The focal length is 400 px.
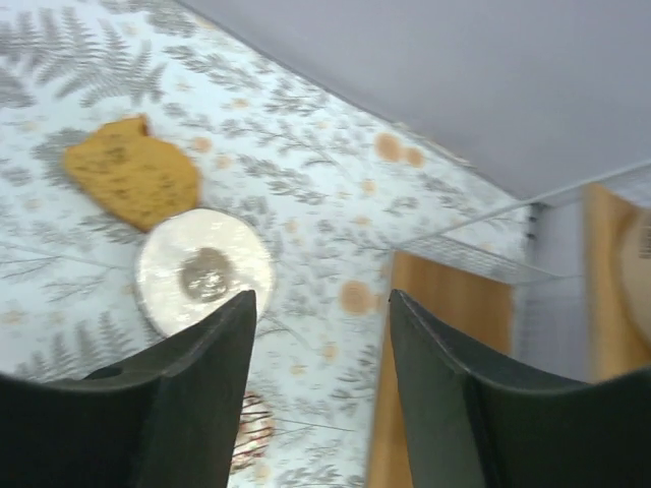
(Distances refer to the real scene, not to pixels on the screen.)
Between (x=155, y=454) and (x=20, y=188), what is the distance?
37.1cm

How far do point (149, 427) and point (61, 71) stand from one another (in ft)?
1.402

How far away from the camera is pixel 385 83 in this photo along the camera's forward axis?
48.5 cm

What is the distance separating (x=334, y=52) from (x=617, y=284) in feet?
1.217

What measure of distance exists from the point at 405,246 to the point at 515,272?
18.9 centimetres

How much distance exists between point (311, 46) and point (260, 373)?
1.205ft

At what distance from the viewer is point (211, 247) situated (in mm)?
292

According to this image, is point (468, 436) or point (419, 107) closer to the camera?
point (468, 436)

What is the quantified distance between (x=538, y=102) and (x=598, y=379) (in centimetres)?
34.3

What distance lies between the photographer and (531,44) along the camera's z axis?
0.391 m

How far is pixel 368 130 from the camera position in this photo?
19.98 inches

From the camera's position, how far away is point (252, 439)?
34.7 cm

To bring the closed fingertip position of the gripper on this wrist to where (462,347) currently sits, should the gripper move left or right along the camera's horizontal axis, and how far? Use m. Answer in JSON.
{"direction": "right", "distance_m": 0.033}

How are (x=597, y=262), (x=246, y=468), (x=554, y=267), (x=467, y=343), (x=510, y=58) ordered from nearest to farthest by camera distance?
(x=467, y=343)
(x=597, y=262)
(x=246, y=468)
(x=510, y=58)
(x=554, y=267)

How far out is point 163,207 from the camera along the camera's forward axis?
0.361m

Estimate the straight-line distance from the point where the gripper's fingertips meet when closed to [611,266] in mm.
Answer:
211

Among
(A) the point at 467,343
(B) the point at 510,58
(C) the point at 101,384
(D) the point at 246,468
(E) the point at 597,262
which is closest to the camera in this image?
(C) the point at 101,384

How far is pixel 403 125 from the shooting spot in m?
0.533

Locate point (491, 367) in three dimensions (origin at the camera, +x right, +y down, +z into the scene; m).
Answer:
(0.033, 0.024, 0.078)

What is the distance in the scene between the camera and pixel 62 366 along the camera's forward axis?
1.069 feet

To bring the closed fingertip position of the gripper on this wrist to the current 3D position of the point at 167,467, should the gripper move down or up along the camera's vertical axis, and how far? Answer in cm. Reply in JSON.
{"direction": "down", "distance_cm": 1.9}

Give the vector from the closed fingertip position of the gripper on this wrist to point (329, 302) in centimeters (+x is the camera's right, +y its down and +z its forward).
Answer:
(0.5, 4.0, 28.8)

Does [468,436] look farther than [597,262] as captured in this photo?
No

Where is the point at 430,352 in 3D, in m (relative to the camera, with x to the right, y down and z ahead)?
(0.024, 0.024, 0.091)

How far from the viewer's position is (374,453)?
0.415m

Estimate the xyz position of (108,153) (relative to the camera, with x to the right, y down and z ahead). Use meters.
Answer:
(-0.192, -0.084, 0.351)

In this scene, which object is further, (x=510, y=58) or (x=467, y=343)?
(x=510, y=58)
